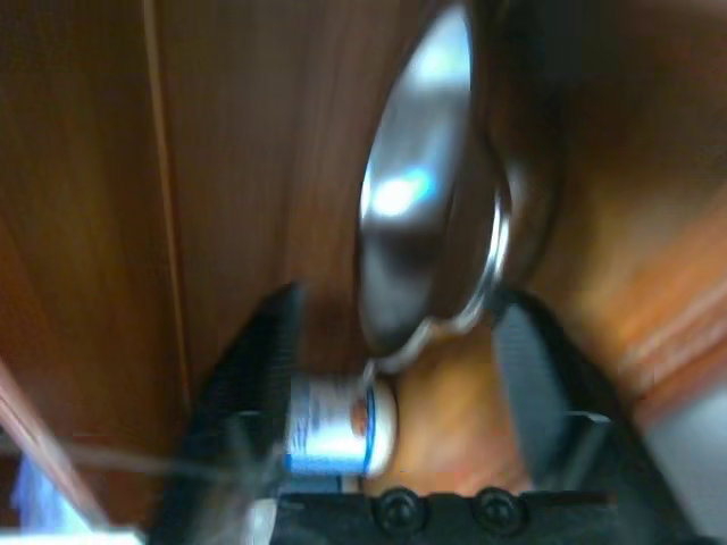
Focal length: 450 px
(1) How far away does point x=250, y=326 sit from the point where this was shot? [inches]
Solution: 3.7 in.
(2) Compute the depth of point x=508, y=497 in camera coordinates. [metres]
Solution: 0.064 m.
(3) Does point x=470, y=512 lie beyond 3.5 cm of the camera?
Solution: Yes.
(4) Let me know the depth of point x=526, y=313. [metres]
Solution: 0.097 m.
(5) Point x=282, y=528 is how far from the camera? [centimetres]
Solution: 6.1 cm.
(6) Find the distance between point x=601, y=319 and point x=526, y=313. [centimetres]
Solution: 3.0 cm.
